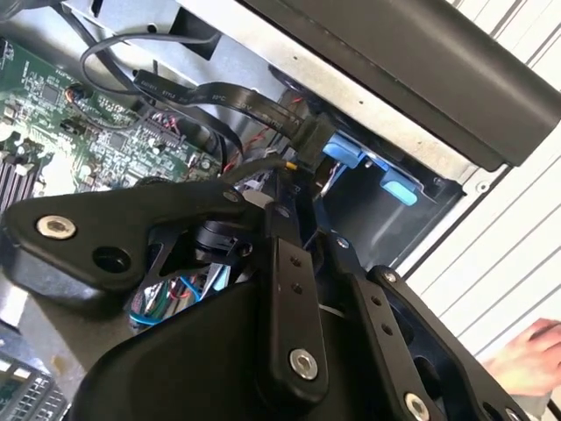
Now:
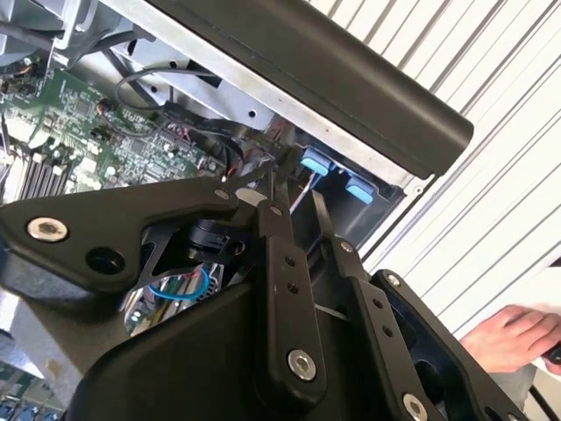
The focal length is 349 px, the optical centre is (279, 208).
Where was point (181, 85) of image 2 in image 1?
[164, 56]
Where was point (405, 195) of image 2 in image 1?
[464, 193]
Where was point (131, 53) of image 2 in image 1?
[96, 14]
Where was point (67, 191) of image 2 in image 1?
[35, 194]
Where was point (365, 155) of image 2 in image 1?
[413, 139]
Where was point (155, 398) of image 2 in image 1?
on the gripper
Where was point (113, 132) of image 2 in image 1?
[87, 124]
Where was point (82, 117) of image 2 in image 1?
[51, 107]
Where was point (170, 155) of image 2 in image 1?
[156, 151]
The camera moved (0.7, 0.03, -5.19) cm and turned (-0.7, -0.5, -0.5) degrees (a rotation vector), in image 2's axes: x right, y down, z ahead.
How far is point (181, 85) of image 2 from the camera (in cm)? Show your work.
In image 1: (164, 56)
Lens distortion: small
Without the rotation = (164, 56) rotated by (0.7, 0.5, 0.5) degrees = (168, 50)
Disparity in y = 50 − 85 = -35 px
Pixels from centre = 50 − 208 = -158 px
Depth = (focal length × move down − pixels from centre × move ahead) / disparity = (349 × 0.03 − (-158) × (-5.19)) / (-35) = (10.47 − 820.02) / (-35) = -809.55 / (-35) = 23.1 cm
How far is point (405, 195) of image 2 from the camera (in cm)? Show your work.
In image 1: (464, 193)
Lens distortion: small
Without the rotation = (464, 193) rotated by (0.7, 0.5, 0.5) degrees = (468, 190)
Disparity in x = 468 − 405 = 63 px
Pixels from centre = 468 − 279 = 189 px
Depth = (focal length × move right − pixels from centre × move ahead) / disparity = (349 × 0.7 − 189 × (-5.19)) / 63 = (244.3 − (-980.91)) / 63 = 1225.21 / 63 = 19.4 cm
